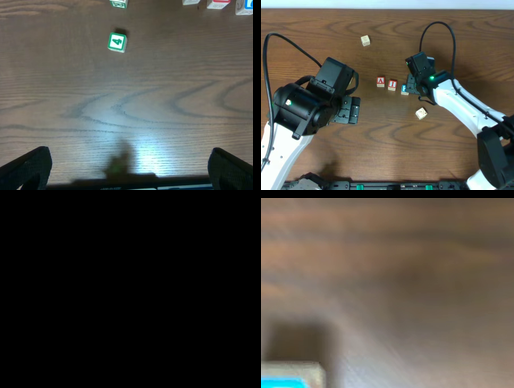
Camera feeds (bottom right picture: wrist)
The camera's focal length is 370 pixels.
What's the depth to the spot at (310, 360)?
Approximately 158 mm
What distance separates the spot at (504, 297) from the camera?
Approximately 156 mm
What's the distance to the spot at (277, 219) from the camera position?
Approximately 159 mm
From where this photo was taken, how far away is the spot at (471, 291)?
Approximately 156 mm
